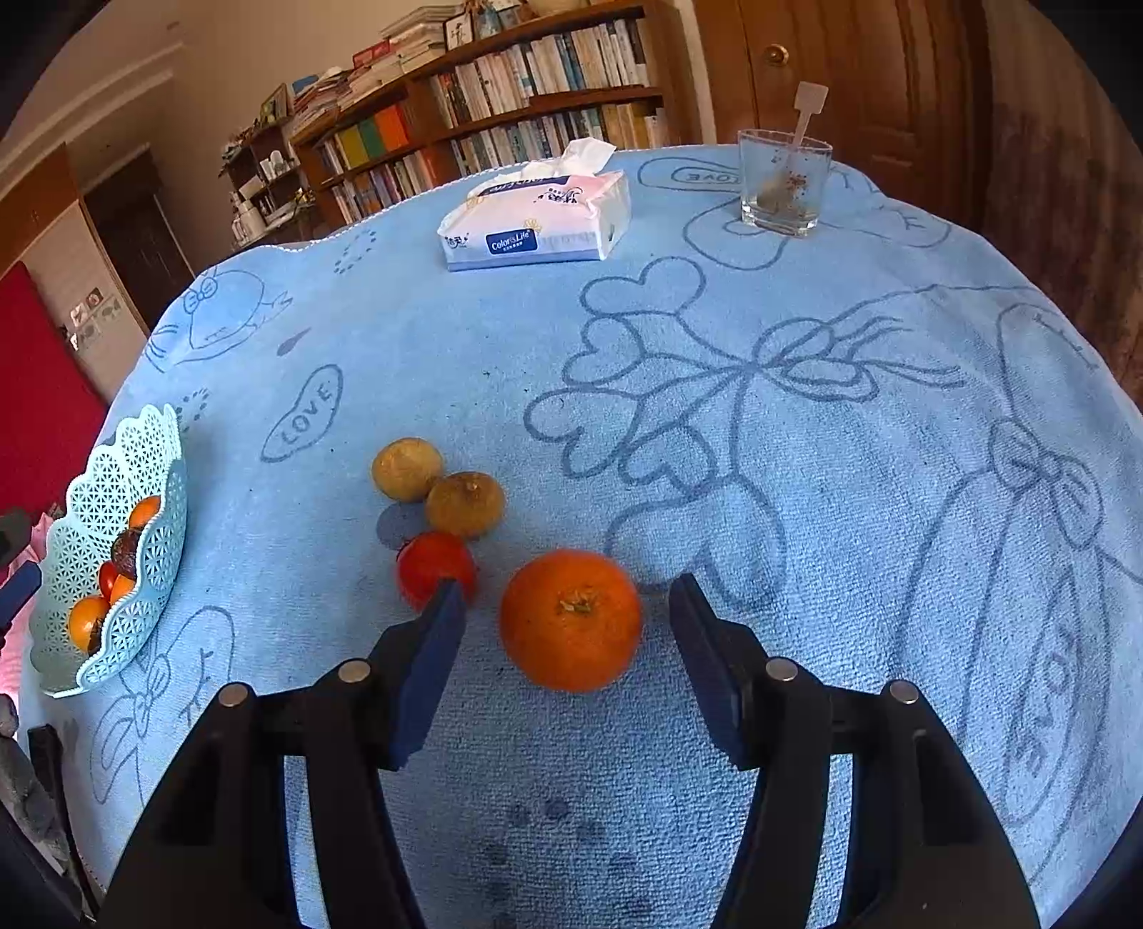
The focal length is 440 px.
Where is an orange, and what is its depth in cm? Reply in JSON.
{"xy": [569, 607], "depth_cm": 10.3}
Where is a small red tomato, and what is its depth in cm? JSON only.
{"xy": [434, 556], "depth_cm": 13.6}
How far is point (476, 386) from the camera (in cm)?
21.6
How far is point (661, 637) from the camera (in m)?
0.123
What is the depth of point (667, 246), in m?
0.265
